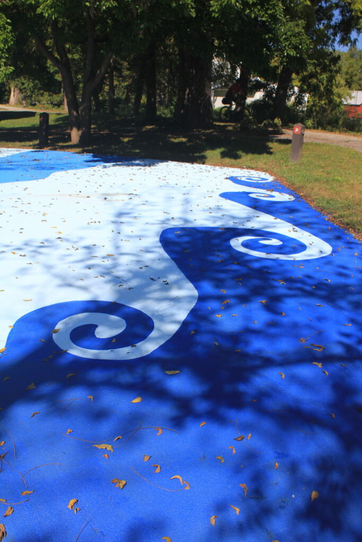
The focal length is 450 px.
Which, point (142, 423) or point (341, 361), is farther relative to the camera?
point (341, 361)

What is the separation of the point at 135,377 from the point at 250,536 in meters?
1.52

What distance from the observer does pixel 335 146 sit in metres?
18.5

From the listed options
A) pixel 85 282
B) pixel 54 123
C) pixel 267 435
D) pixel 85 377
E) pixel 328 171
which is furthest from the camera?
pixel 54 123

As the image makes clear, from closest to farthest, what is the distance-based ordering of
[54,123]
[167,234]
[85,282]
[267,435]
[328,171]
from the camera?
1. [267,435]
2. [85,282]
3. [167,234]
4. [328,171]
5. [54,123]

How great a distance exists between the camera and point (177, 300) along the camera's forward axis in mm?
4941

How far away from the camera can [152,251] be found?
6.53 meters

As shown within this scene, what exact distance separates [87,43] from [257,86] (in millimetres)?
14407

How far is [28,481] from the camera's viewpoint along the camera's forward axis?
8.36 feet

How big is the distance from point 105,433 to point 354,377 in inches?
80.3

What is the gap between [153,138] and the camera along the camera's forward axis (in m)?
21.1

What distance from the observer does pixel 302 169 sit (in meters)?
14.4

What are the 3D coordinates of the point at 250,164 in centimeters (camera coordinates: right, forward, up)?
(240, 1566, 370)

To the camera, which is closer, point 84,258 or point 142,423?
point 142,423

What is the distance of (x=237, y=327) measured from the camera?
172 inches

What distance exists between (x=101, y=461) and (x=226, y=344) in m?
1.69

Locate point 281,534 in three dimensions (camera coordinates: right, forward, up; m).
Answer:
(0.51, 2.32, -1.35)

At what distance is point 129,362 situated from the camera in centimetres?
372

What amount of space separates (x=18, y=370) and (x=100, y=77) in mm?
15664

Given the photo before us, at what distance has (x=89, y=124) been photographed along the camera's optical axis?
19.0 meters

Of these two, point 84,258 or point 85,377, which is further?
point 84,258

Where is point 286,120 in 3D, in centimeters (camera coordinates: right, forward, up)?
(644, 2761, 920)

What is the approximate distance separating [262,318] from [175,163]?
12.3 meters
